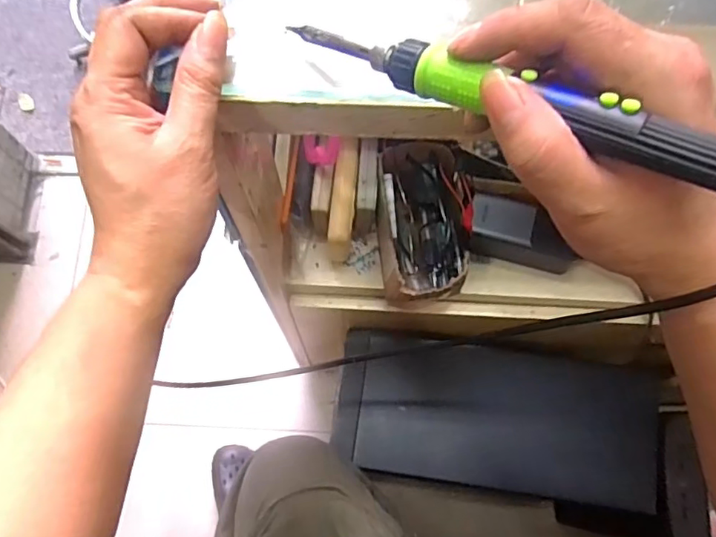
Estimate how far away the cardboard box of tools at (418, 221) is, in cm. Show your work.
Edge pixels: (419, 141), (419, 301)
True span ≈ 17.7 cm
Apparent span = 301 − 141 = 160 px
Focal length ≈ 540 px
Distance = focal length × true span / apparent span = 540 × 17.7 / 160 = 59.7 cm
